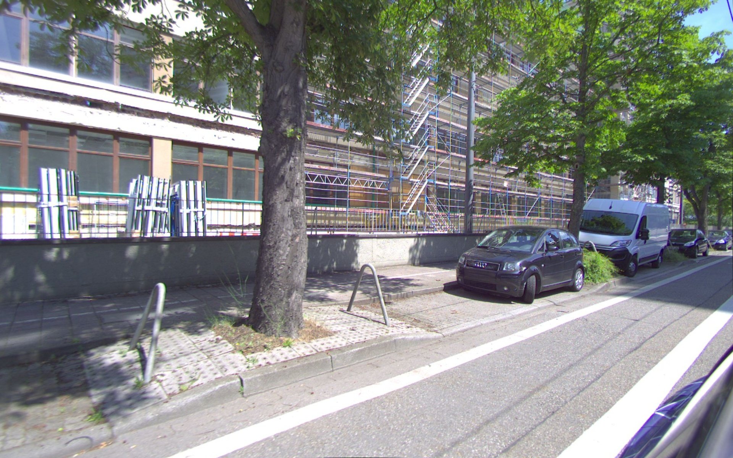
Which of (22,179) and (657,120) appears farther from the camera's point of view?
(657,120)

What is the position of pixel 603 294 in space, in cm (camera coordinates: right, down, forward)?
(565, 158, 886)

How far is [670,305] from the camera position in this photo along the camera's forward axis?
7.28 m

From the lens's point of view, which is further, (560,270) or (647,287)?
(647,287)

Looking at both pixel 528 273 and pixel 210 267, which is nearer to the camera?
pixel 528 273

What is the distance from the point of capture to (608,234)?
12172mm

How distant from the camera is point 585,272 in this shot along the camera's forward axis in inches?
366

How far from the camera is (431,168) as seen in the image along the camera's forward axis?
23.2 metres

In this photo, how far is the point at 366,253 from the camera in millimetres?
10975

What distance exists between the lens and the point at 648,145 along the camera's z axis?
16.7 meters

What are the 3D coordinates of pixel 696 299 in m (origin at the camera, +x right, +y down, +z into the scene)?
(6.89, 1.49, 7.80)

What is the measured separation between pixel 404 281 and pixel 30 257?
22.9ft

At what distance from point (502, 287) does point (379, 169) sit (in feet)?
55.5

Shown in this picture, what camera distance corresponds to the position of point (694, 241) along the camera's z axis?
1941 cm

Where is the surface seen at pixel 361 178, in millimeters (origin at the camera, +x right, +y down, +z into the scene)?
(-22, -2421, 20581)

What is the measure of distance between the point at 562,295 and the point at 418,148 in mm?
15959

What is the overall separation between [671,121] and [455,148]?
48.1 feet

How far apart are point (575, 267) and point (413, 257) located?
4763 mm

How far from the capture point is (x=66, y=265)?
6.54 m

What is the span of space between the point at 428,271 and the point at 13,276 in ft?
28.7

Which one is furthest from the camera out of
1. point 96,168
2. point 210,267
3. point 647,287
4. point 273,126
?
point 96,168

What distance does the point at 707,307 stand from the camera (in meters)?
7.08

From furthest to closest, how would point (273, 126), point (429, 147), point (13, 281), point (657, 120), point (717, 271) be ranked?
point (429, 147) > point (657, 120) > point (717, 271) > point (13, 281) > point (273, 126)
